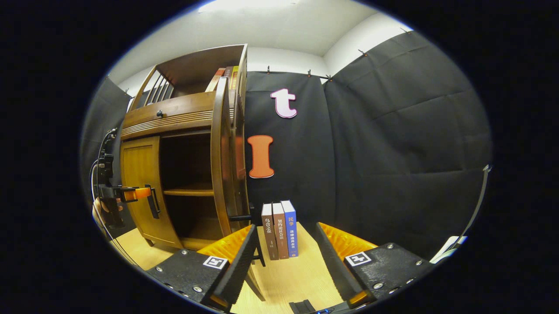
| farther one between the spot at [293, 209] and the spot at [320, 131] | the spot at [320, 131] |
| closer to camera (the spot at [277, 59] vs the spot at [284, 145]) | the spot at [284, 145] |
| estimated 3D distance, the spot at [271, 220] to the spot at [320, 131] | 64.9 cm |
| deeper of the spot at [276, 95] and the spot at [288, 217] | the spot at [276, 95] |
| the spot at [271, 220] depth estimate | 39.9 cm |
